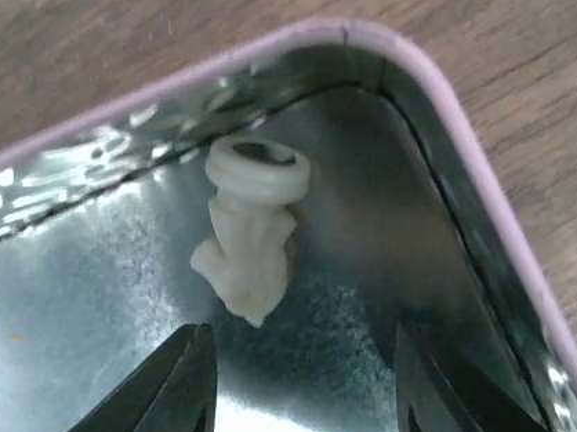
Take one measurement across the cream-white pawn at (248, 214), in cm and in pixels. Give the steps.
Physical span ~ 3.1 cm
Endpoints: (229, 311), (264, 140)
Apparent span = sqrt((264 - 229)**2 + (311 - 140)**2) = 175 px
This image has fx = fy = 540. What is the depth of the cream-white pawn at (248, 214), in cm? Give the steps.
Distance = focal length * physical span / apparent span = 540 * 3.1 / 175 = 9.6 cm
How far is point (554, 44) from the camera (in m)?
0.100
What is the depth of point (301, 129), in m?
0.102
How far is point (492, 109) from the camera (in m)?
0.101
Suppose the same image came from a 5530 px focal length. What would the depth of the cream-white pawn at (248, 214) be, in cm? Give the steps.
Distance = focal length * physical span / apparent span = 5530 * 3.1 / 175 = 98.0 cm
